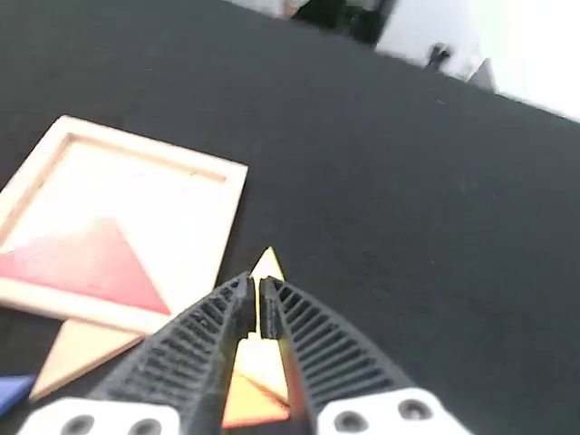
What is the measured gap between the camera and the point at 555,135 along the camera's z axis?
1.142ft

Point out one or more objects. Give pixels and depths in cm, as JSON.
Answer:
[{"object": "tray", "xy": [154, 150], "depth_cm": 25.3}, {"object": "tan triangle", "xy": [82, 354], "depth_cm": 18.1}, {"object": "red triangle", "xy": [82, 263], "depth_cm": 20.5}, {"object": "yellow triangle", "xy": [268, 265], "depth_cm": 22.0}]

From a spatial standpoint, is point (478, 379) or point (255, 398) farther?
point (478, 379)

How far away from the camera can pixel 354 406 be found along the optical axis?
0.08 metres

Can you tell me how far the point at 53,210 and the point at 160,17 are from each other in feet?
0.65

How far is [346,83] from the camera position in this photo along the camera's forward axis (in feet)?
1.09

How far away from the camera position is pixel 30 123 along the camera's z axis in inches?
9.88

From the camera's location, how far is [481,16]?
84.4 centimetres

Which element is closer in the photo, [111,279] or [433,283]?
[111,279]

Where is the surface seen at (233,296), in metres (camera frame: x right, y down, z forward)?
(-0.015, 0.024, 0.116)

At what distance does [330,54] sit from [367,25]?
0.77m

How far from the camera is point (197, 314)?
0.11m

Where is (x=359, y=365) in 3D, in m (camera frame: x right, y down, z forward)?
(0.016, 0.033, 0.090)

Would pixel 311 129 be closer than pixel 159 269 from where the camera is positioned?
No

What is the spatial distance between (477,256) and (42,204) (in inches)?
10.04

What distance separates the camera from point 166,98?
285mm

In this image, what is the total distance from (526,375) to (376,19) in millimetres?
962

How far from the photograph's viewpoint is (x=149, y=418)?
0.07 meters
